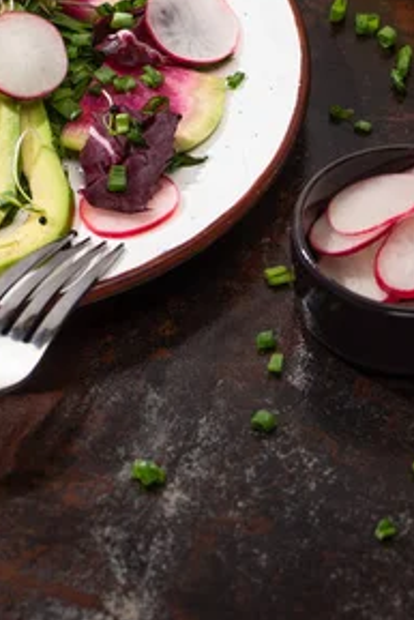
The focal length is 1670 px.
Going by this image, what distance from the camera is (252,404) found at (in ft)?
6.65

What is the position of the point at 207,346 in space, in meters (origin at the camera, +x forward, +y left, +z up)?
(2.10, 0.00, -0.05)

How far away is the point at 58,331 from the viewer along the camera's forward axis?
6.76ft

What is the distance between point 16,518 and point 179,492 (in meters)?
0.19

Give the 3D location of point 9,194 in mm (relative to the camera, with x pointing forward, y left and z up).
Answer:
(2179, 255, 149)

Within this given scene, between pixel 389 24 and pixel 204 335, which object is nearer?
pixel 204 335

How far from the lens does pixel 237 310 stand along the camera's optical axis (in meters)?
2.15

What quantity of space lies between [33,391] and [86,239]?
0.21 meters

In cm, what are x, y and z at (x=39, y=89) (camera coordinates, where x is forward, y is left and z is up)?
(227, 22, 30)

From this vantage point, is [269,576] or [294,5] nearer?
[269,576]

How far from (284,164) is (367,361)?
1.24ft

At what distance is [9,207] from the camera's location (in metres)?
2.17

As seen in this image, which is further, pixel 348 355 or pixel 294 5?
pixel 294 5

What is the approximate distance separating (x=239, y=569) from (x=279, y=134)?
2.21 feet

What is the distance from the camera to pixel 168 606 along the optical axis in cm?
181

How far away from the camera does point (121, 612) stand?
180 cm

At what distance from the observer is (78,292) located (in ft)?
6.67

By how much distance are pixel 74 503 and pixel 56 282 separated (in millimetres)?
290

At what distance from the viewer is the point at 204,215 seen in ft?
7.07

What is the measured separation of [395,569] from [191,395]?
1.17 ft

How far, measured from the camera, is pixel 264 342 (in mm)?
2078
